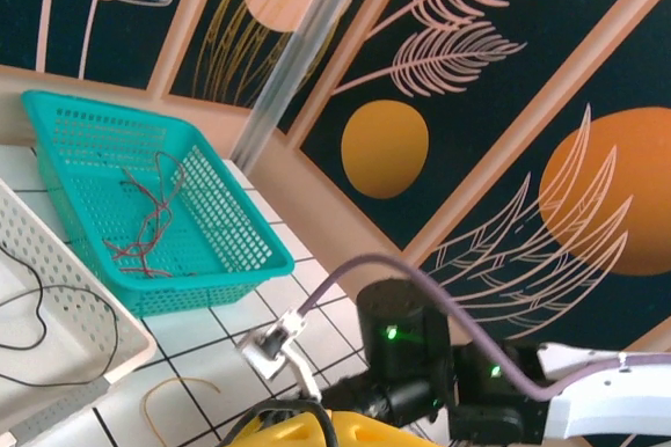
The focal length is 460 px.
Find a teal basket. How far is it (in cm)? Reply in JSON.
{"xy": [217, 248], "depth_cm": 70.7}
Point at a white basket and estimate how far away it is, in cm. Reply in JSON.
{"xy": [1, 416], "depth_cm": 39.8}
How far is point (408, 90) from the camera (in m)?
0.795
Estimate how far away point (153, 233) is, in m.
0.673
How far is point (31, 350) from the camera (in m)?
0.452
